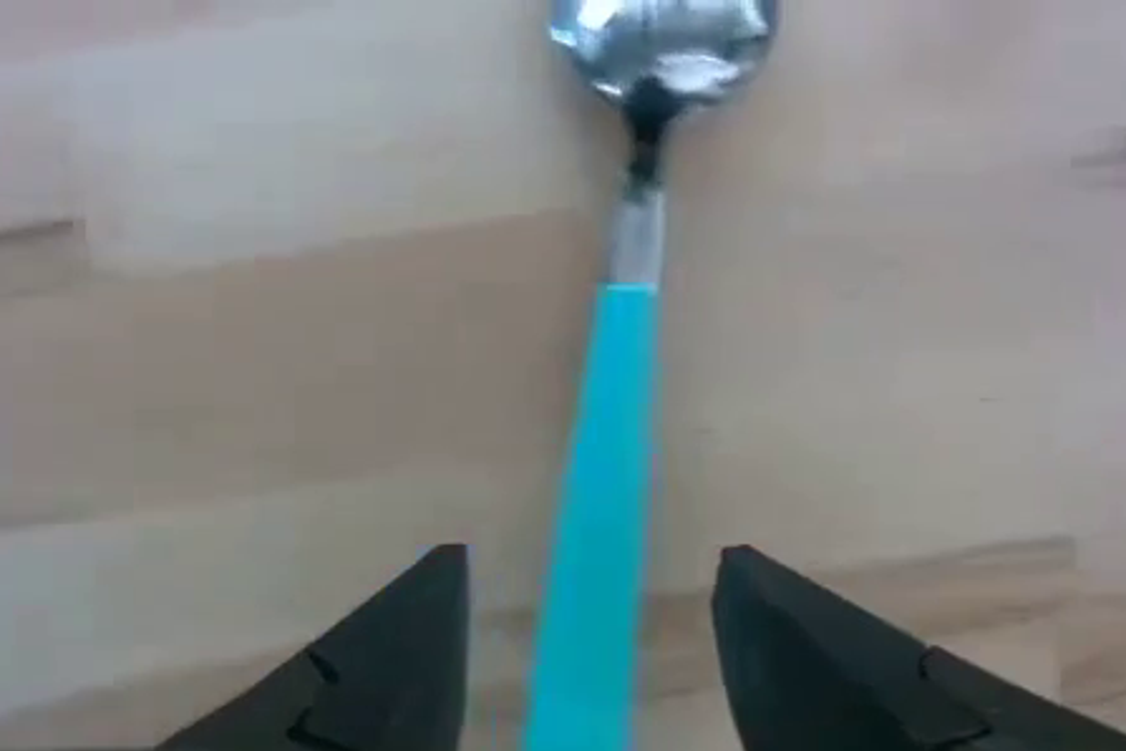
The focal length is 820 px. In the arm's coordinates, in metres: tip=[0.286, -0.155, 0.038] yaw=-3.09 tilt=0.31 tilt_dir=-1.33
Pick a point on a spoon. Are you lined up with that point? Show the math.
Spoon: at (598, 480)
Where the gripper would land: (605, 540)
Gap right in the image ≈ -0.001 m
Gap up in the image ≈ 0.011 m
Image right, in the arm's axes = (cos(yaw), sin(yaw)) = (cos(-3.09), sin(-3.09)) = (-0.999, -0.052)
Image up, in the arm's axes = (-sin(yaw), cos(yaw)) = (0.052, -0.999)
Move = gap right × image right + gap up × image up = -0.001 × (-0.999, -0.052) + 0.011 × (0.052, -0.999) = (0.002, -0.011) m
Goal = tip + move = (0.286, -0.155) + (0.002, -0.011) = (0.288, -0.166) m
Distance to move = √(0.002² + (-0.011)²) = 0.011 m
Lined up (within 0.02 m)? 0.011 < 0.02, so yes
